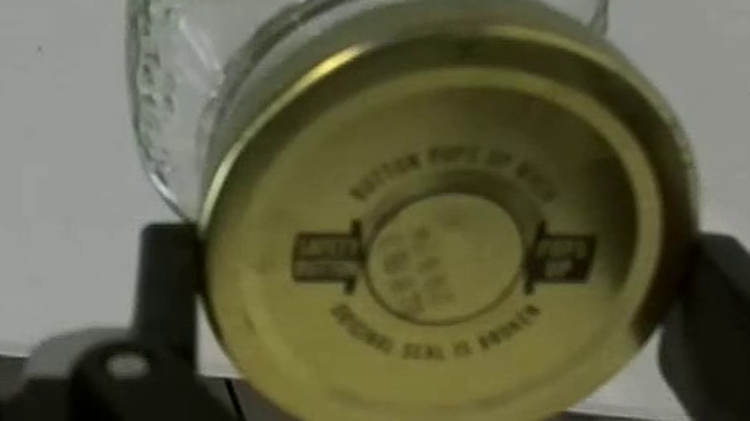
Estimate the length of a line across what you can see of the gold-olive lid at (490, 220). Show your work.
True size ~ 6.6 cm
Opposite edges: (203, 228), (695, 215)
Size in the image = sqrt((695 - 203)**2 + (228 - 215)**2) = 492 px
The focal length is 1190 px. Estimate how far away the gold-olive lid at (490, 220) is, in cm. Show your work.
Depth = focal length * true size / size in the image = 1190 * 6.6 / 492 = 16.0 cm
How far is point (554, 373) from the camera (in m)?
0.165
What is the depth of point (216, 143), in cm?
16.0
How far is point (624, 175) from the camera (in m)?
0.156
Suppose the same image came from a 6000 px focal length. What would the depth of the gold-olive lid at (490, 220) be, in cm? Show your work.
Depth = focal length * true size / size in the image = 6000 * 6.6 / 492 = 80.5 cm
